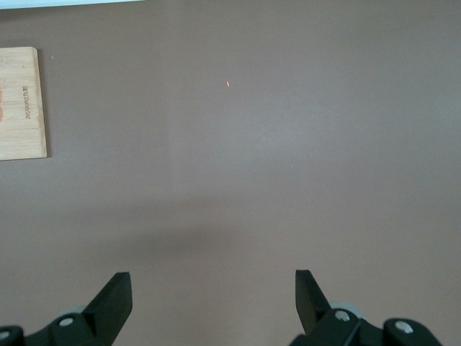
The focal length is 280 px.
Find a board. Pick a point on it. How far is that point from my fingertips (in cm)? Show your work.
Where the fingertips would meet: at (213, 275), depth ≈ 16.4 cm
Board: at (23, 140), depth ≈ 60.2 cm
Ahead = object depth - fingertip depth = 60.2 - 16.4 = 43.8 cm
Right of the fingertips ≈ -44.5 cm
Down from the fingertips ≈ -13.2 cm
Total distance = √(ahead² + right² + down²) = √(43.8² + (-44.5)² + (-13.2)²) = 63.8 cm
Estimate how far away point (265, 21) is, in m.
0.603
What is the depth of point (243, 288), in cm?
64.0
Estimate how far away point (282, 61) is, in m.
0.609
